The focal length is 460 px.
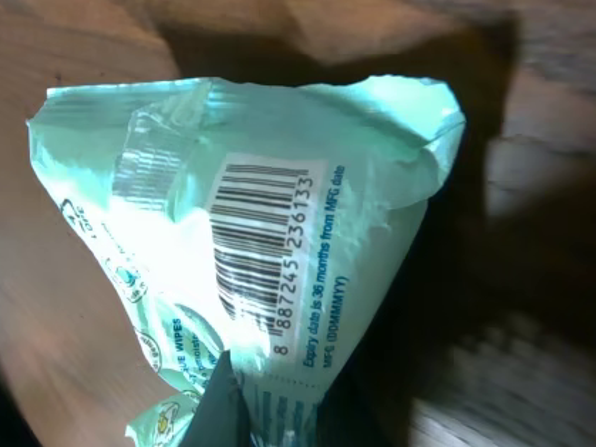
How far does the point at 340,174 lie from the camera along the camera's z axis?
62 millimetres

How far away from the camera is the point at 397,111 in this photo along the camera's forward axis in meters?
0.067

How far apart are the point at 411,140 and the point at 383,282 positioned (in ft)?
0.067

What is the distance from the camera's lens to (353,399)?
7.0 centimetres

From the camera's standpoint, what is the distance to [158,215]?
7.0 cm

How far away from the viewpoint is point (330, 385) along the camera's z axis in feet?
0.224

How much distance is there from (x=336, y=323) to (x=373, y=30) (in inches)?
1.75

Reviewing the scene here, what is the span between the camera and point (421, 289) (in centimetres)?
8.2

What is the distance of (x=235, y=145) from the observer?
6.8 cm

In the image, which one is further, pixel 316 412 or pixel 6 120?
pixel 6 120

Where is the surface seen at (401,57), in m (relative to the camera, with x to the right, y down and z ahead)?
(0.015, -0.025, 0.070)

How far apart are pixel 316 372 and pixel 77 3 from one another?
0.385ft

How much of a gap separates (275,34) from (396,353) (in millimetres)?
64

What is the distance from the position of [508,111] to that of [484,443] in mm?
58

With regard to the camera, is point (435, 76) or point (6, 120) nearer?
point (435, 76)

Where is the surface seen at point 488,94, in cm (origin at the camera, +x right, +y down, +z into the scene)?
(2.6, -1.7, 6.4)

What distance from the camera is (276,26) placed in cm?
8.2

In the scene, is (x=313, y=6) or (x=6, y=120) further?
(x=6, y=120)

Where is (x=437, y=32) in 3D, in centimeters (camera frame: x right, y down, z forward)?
(1.9, -2.7, 6.5)

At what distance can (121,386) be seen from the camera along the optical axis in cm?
20.4

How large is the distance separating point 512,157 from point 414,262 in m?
0.024
